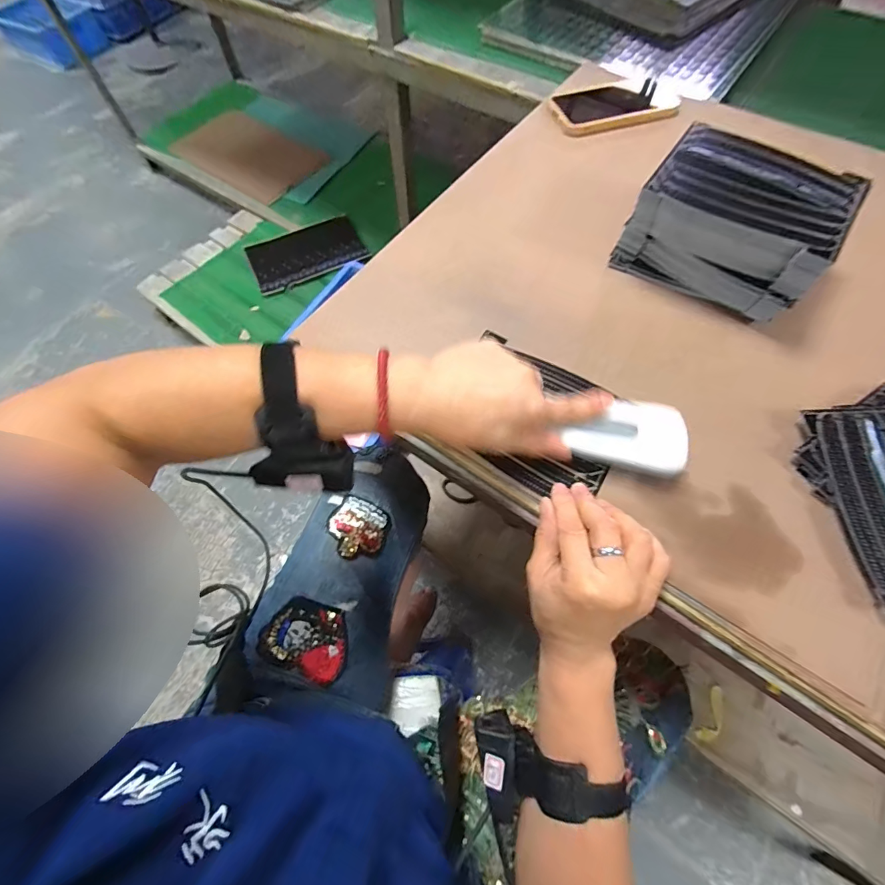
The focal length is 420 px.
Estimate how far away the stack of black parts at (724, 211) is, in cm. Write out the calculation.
Opposite edges: (644, 186), (835, 261)
Actual size: about 19.8 cm
Apparent size = sqrt((835 - 644)^2 + (261 - 186)^2) = 205 px
Depth = focal length * actual size / apparent size = 420 * 19.8 / 205 = 40.6 cm
